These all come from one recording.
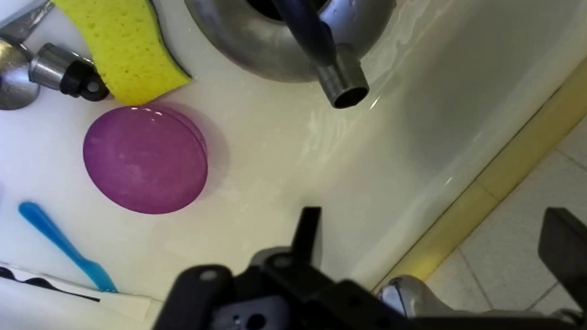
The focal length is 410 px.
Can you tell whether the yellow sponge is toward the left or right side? left
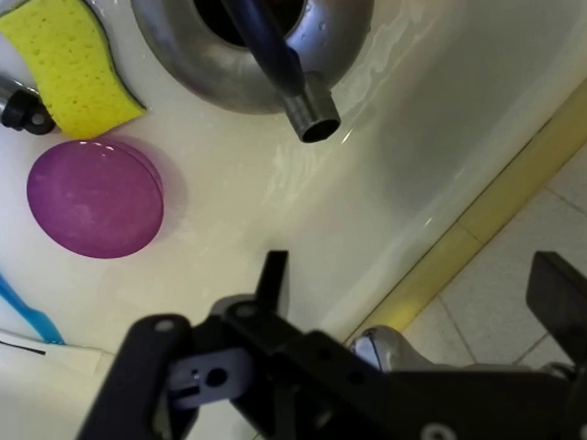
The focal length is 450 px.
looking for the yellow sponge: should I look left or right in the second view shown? left
